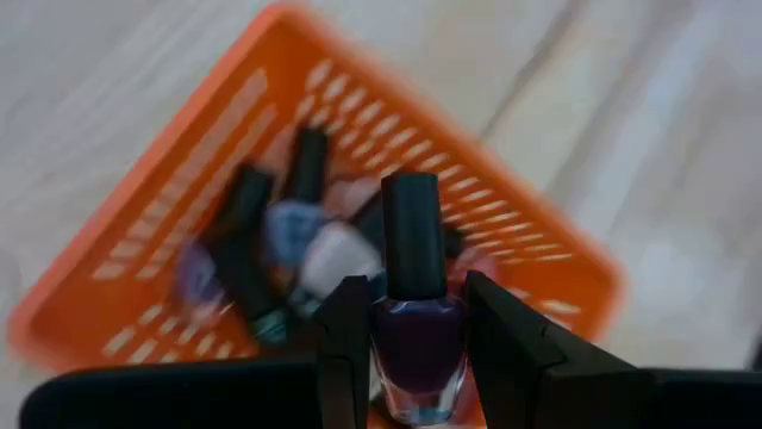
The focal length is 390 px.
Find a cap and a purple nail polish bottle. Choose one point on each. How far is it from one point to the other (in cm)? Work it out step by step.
Cap: pixel (413, 252), depth ≈ 9.2 cm
Purple nail polish bottle: pixel (294, 213), depth ≈ 14.2 cm
Offset across the image ≈ 4.1 cm
Depth offset = 14.2 − 9.2 = 5.0 cm
Straight-line distance = √(offset across the image² + depth offset²) = √(4.1² + 5.0²) = 6.5 cm
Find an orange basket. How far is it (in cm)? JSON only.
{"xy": [93, 319], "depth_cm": 10.6}
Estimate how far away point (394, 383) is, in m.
0.093
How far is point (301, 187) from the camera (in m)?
0.144
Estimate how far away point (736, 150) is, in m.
0.253
